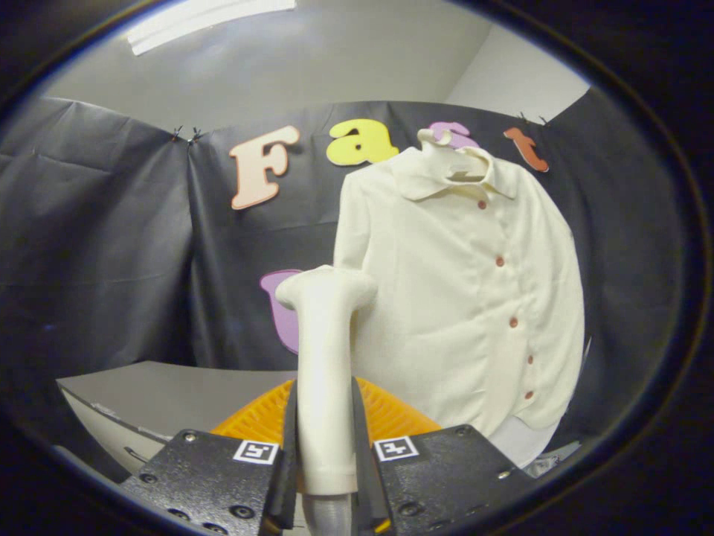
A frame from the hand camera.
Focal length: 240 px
How far from the camera would you say the point at column 256, row 141 is (cm)? Leave out the unit.
=> 71.3
distance from camera to the point located at column 174, row 394 (cm)? Leave out the unit.
=> 26.6
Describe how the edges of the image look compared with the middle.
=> Dark and curved, with fisheye-style distortion
how far is it the shirt located at column 471, row 298 to the point located at column 174, row 394
[cm] Leave out the unit.
=> 49.7
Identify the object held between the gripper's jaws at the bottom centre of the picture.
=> It is a cream-coloured handheld tool with a smooth upright body and a wider, flared head.
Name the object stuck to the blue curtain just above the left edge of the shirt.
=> The curtain is black, not blue; a yellow letter "a" is there.
depth check: the shirt located at column 471, row 298 vs the point at column 181, row 317, which is farther
=> point at column 181, row 317
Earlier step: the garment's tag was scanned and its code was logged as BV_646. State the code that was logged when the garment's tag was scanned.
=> BV_646
